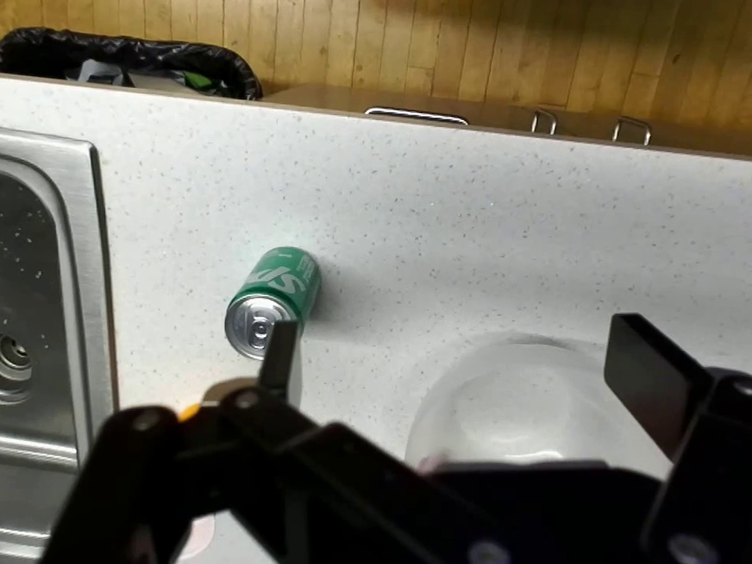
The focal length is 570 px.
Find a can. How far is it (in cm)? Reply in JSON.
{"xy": [276, 294], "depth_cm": 40.8}
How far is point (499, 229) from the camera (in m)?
0.469
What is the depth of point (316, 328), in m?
0.519
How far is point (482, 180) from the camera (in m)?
0.456
